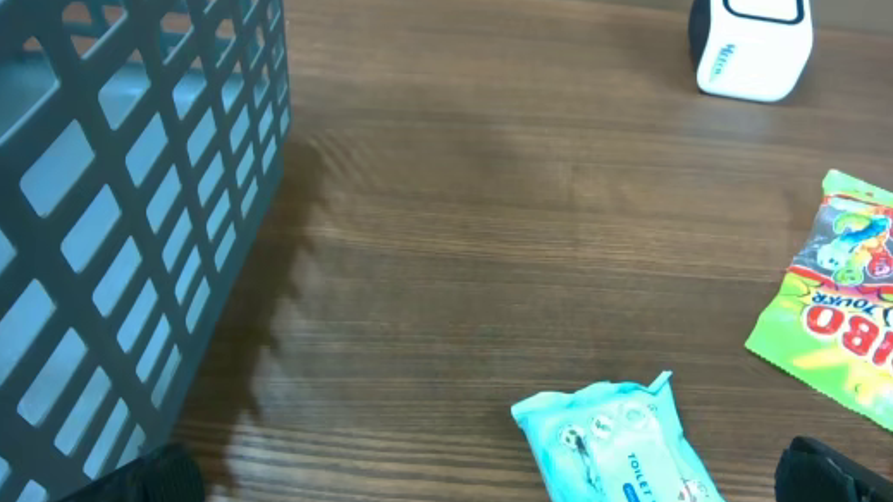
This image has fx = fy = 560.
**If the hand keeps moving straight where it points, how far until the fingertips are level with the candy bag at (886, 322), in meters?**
In the gripper's forward direction, the gap from the tips to the candy bag at (886, 322) measures 0.212 meters.

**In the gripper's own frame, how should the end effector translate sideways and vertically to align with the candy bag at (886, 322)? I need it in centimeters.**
The in-plane displacement from the gripper axis to the candy bag at (886, 322) amounts to 23.3 centimeters to the right and 9.8 centimeters down.

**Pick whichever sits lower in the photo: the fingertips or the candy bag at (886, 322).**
In the photo, the fingertips appear lower than the candy bag at (886, 322).

